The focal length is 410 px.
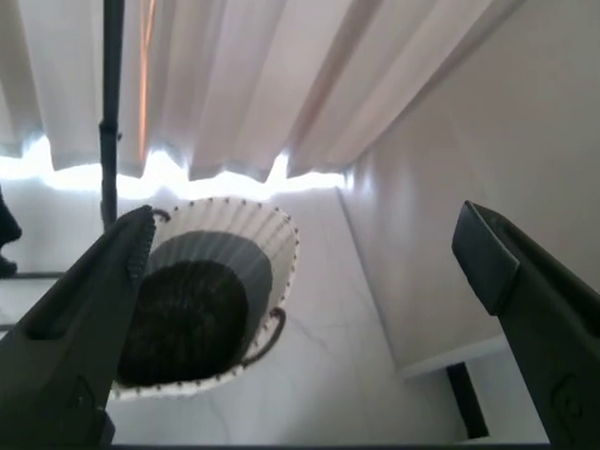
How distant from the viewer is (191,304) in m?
1.18

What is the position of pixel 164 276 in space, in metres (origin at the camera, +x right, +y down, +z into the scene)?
(-0.381, 0.145, 1.115)

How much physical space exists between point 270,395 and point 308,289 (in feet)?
1.27

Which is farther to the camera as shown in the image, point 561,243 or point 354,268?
point 354,268

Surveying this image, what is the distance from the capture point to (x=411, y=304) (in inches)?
56.67

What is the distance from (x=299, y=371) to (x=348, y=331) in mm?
246

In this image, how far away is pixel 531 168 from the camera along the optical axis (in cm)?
108.4

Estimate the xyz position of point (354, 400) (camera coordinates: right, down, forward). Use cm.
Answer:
(18.0, 58.7, 136.4)

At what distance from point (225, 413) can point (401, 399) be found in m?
0.64

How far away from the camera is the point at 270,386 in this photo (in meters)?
1.26

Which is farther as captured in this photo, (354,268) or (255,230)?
(354,268)

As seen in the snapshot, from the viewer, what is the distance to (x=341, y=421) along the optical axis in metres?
1.31

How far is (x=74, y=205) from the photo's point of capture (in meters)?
1.24

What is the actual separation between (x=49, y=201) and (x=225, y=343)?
27.77 inches

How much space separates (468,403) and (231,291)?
0.92m

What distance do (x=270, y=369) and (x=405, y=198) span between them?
75.0 centimetres

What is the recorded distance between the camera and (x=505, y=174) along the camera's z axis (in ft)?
3.78

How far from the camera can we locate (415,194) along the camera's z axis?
4.691ft

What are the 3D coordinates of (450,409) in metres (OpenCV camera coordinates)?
(0.549, 0.675, 1.508)

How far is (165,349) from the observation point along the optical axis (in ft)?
3.68
